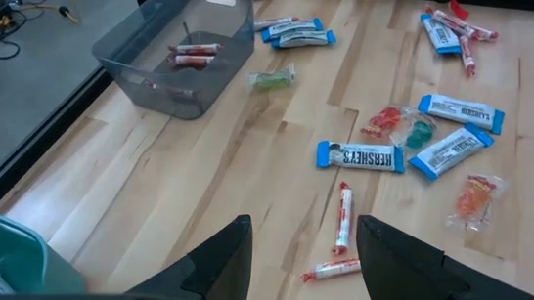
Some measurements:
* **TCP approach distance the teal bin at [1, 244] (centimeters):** 16
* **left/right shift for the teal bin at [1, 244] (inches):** 11 to the left
